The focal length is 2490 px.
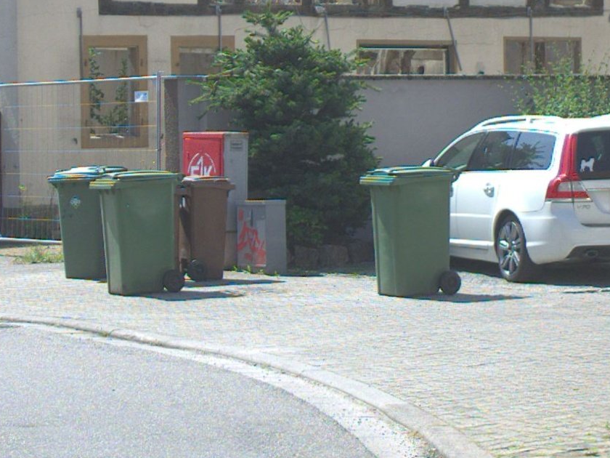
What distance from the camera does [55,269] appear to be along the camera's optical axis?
84.4 feet

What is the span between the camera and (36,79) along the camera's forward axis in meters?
31.7

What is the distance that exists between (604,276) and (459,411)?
10.5m

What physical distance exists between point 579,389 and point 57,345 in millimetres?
4806

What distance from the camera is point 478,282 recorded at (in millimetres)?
21050

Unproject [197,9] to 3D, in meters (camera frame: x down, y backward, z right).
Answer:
(-2.90, -33.15, -1.44)

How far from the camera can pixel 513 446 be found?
11845 millimetres

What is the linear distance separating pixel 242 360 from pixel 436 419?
3687 mm

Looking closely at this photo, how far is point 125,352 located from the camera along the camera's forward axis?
55.9ft

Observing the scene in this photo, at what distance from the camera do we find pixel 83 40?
32.0 m

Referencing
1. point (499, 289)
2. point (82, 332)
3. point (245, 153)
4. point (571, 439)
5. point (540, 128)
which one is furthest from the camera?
point (245, 153)

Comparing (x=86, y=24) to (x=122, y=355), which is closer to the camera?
(x=122, y=355)

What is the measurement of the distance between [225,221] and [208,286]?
0.88 m

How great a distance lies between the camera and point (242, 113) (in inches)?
1026

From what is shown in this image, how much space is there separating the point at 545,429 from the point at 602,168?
32.1ft

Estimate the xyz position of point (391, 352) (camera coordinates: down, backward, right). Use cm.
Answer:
(81, -1658, 57)

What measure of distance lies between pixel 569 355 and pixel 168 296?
6.26m

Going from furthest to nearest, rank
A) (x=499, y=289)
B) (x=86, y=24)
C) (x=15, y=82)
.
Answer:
(x=86, y=24) > (x=15, y=82) > (x=499, y=289)

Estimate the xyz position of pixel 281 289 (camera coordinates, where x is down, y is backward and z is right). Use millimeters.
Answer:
(527, -21952, -208)

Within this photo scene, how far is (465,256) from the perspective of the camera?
69.2ft

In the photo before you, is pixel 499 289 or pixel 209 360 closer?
pixel 209 360

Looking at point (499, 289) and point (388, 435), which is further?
point (499, 289)

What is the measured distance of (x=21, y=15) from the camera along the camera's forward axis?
1256 inches
